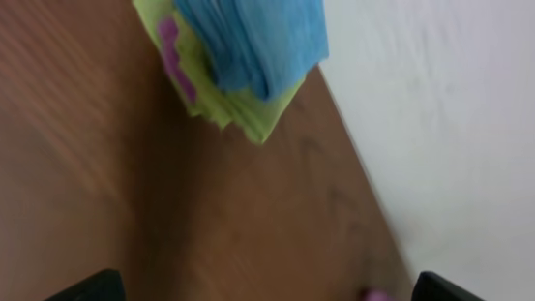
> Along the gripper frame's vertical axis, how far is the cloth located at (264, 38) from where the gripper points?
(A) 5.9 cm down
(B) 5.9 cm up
B
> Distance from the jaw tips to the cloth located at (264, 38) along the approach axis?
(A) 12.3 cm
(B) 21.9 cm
B
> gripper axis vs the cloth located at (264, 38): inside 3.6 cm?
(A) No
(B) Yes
A
